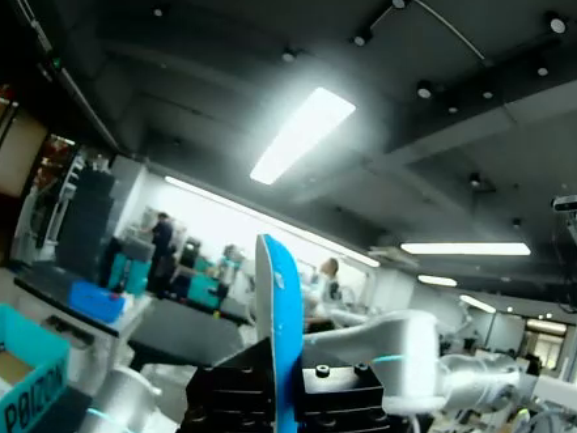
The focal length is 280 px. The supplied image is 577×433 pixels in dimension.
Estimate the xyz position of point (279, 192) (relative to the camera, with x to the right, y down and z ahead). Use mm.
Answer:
(-164, -428, 5017)

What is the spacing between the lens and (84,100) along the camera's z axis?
3070mm

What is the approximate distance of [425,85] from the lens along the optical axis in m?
1.878

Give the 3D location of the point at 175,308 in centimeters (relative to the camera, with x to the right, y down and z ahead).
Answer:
(-98.9, 78.8, 219.1)

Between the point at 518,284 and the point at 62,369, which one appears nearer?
the point at 62,369

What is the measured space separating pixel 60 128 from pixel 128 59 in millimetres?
2481

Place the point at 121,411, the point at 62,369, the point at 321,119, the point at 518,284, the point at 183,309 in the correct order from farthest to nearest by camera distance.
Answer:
the point at 518,284 → the point at 183,309 → the point at 321,119 → the point at 62,369 → the point at 121,411

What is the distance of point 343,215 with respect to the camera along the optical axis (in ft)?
16.877

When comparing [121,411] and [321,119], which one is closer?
[121,411]

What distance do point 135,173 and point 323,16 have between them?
453.8cm

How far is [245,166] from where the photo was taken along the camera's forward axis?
4627 mm

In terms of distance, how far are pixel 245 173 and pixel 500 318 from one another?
5942 millimetres

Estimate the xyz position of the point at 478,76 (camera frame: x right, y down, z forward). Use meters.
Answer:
(1.428, -1.102, 1.537)

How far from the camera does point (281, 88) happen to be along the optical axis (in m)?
2.650

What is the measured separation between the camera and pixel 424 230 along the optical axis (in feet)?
14.264

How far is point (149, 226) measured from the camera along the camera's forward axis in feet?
15.639

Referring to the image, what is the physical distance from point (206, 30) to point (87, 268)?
229.3 centimetres

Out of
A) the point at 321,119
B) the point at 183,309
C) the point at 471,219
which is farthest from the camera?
the point at 471,219

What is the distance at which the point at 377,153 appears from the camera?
2.799m

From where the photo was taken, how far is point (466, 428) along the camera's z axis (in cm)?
210.9

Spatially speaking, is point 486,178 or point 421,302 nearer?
point 486,178

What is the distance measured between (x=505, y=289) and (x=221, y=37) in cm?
645.5

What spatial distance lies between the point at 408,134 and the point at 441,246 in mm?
2138
